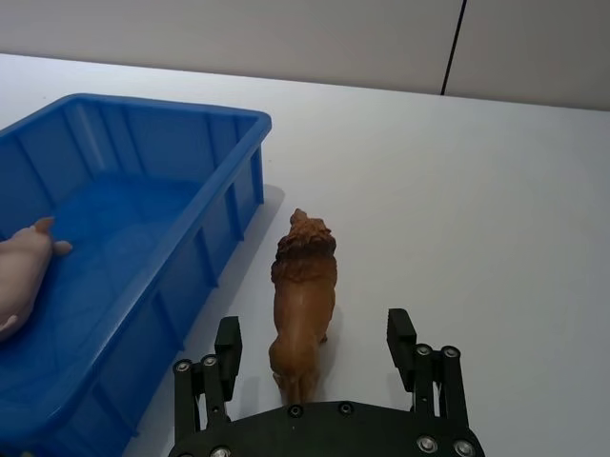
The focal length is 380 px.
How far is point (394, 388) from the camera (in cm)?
19.7
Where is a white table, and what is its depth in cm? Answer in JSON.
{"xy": [477, 210], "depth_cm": 30.8}
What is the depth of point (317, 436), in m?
0.10
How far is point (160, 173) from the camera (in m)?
0.33
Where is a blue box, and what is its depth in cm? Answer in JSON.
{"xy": [172, 107], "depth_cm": 29.3}
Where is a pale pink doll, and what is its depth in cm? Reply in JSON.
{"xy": [19, 278], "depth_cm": 21.2}
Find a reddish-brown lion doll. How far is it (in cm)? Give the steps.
Location: (303, 282)
Edges: (274, 305), (334, 307)
Span in the image = sqrt((334 - 274)**2 + (307 - 305)**2) = 60 px
True span ~ 3.0 cm
Depth = focal length * true span / span in the image = 380 * 3.0 / 60 = 19.0 cm
